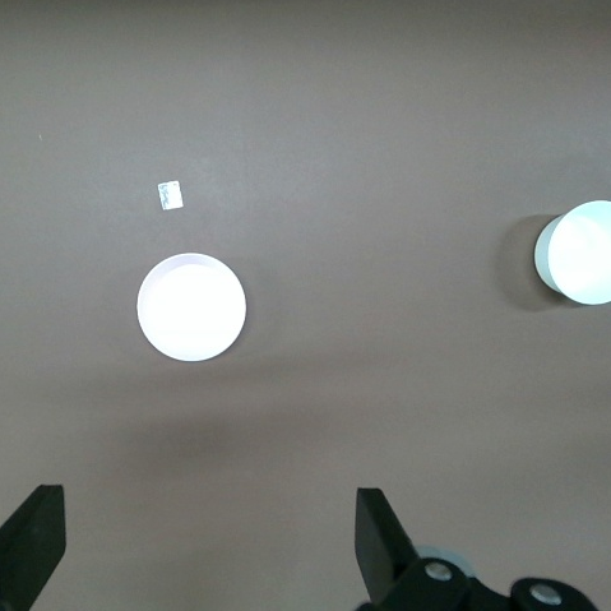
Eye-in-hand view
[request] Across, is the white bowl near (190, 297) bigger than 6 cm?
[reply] yes
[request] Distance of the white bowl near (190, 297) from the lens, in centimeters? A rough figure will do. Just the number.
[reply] 59
